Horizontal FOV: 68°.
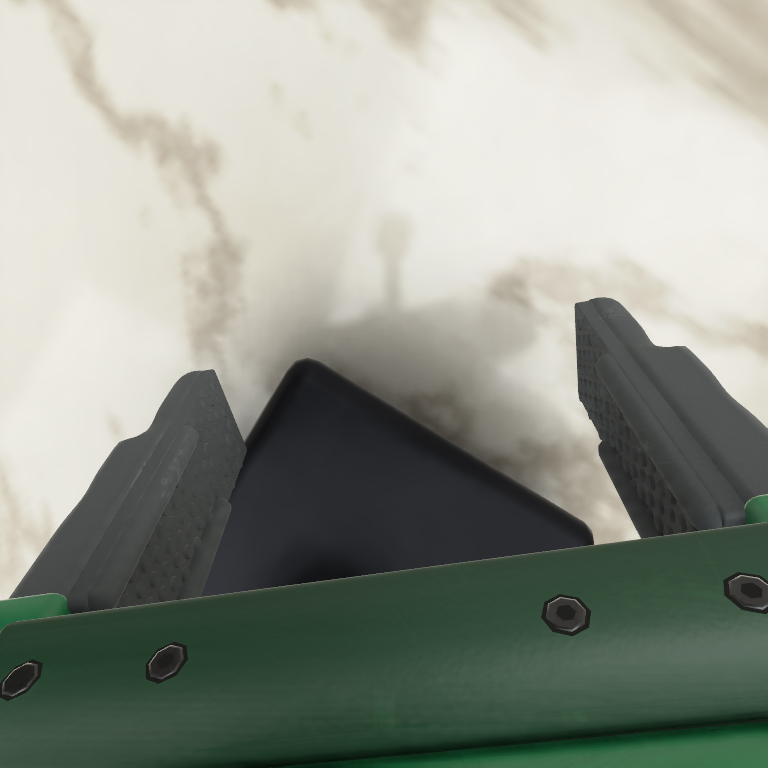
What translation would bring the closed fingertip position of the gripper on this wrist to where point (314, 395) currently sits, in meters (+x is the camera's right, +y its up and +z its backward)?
(-0.023, -0.004, -0.008)

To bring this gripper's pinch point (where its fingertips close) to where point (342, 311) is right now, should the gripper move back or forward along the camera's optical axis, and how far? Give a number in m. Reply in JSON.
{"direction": "forward", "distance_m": 0.037}

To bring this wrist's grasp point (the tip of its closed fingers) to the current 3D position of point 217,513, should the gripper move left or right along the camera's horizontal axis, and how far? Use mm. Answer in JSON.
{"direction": "left", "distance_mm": 43}

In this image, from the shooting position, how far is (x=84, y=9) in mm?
169

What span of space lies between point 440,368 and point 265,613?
0.137 meters

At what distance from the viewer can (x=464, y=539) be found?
0.172 meters

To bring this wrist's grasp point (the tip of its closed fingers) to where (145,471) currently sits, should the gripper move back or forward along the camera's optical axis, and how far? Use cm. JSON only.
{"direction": "back", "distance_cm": 3.8}

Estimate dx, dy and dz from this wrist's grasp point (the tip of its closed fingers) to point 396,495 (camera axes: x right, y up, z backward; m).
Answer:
(0.000, -0.034, -0.016)

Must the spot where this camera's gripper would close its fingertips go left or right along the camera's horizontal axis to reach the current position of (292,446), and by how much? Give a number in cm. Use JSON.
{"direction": "left", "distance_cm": 3.0}

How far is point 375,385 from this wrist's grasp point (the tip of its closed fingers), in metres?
0.043

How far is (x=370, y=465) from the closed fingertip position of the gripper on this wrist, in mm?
29

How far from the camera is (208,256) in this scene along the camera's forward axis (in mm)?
186

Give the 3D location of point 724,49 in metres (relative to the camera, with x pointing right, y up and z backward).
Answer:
(0.101, 0.100, -0.170)

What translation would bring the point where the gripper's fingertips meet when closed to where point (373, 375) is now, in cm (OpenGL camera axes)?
(-0.7, 0.2, -4.2)

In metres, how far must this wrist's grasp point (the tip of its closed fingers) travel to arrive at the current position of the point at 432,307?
0.045

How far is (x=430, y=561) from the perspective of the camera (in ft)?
0.571

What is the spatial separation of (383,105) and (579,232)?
0.073 meters

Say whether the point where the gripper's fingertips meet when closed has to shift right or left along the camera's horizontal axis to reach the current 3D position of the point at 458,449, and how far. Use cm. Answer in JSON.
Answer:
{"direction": "right", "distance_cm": 1.9}

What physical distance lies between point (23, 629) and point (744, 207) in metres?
0.212

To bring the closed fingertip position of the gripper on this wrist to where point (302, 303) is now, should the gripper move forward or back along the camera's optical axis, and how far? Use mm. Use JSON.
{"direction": "forward", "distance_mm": 36}
